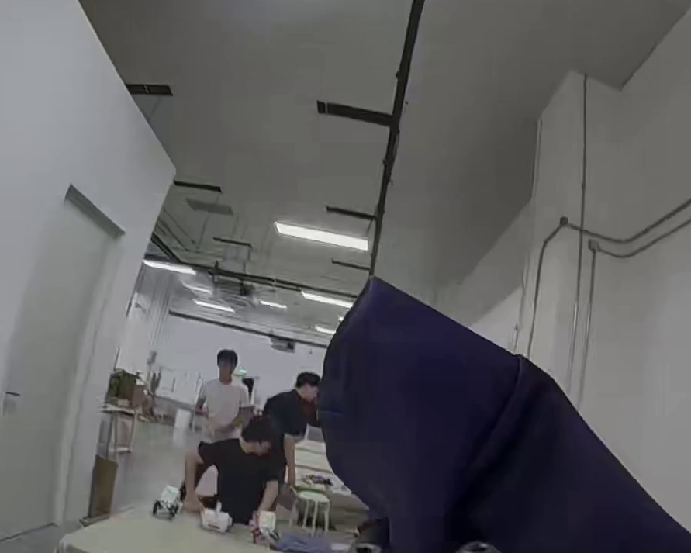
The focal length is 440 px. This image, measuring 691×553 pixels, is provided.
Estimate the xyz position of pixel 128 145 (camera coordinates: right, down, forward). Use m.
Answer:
(-1.644, -1.015, 3.044)

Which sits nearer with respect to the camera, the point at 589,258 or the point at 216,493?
the point at 216,493

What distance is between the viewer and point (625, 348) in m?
3.140

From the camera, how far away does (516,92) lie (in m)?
4.680

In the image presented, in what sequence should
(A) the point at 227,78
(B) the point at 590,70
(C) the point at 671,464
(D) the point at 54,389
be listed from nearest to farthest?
(C) the point at 671,464
(D) the point at 54,389
(B) the point at 590,70
(A) the point at 227,78

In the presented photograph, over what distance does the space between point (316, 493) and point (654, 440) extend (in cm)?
331.1

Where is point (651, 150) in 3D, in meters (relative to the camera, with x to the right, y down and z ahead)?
(2.736, -1.278, 3.319)

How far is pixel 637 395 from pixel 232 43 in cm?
565.1

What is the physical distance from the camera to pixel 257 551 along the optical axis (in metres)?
2.112

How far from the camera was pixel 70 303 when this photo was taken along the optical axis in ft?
9.219

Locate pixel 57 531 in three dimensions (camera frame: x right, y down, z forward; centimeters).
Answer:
(-226.2, 176.0, 251.1)

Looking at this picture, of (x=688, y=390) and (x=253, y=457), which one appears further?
(x=253, y=457)

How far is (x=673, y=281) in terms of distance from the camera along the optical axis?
2.695 m

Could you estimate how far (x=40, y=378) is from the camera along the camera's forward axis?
252.7 centimetres

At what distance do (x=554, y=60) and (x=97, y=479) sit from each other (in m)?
6.138

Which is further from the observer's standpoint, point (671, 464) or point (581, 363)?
point (581, 363)

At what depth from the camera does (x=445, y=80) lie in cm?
481.8

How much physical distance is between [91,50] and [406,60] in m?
2.120

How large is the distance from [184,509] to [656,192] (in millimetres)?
4454

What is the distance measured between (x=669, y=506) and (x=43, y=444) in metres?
4.337

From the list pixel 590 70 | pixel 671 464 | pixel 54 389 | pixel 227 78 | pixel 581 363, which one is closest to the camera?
pixel 671 464

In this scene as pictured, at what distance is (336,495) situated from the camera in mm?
4369

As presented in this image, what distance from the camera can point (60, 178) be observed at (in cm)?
238.2
